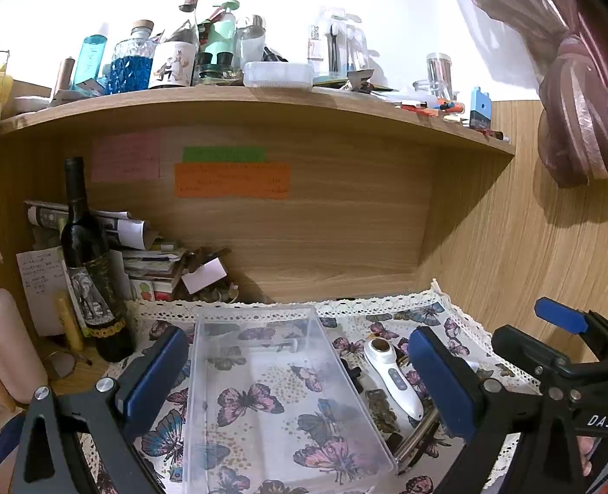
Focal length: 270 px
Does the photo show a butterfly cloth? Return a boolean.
true

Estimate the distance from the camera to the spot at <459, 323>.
43 cm

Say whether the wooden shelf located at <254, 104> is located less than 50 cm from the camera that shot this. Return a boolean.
true

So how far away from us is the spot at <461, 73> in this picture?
38 cm

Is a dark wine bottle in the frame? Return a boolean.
true

